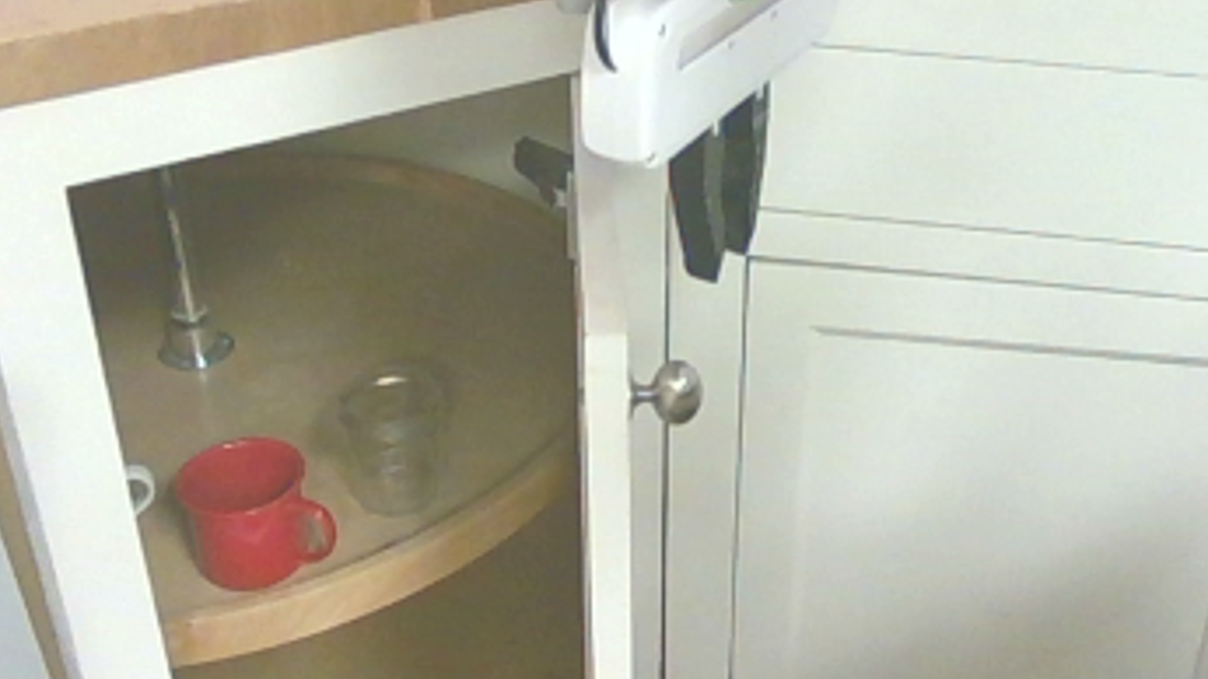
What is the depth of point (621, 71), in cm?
56.7
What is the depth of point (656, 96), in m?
0.579
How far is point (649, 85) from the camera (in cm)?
57.1
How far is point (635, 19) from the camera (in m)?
0.560
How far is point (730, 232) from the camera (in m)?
0.722
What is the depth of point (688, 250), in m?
0.696
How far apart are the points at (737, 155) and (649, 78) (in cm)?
13.5
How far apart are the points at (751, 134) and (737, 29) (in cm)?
7.3
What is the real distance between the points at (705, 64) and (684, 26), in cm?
3.0
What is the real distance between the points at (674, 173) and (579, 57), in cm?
10.7
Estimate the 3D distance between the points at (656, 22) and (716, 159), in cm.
11.1
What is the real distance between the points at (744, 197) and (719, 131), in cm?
6.1
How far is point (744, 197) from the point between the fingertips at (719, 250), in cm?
3.1
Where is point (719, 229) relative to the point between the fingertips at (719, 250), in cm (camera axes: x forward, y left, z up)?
-3.2, 0.1, 1.1
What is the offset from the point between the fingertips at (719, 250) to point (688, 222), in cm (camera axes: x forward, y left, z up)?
-3.2, 1.7, 1.4
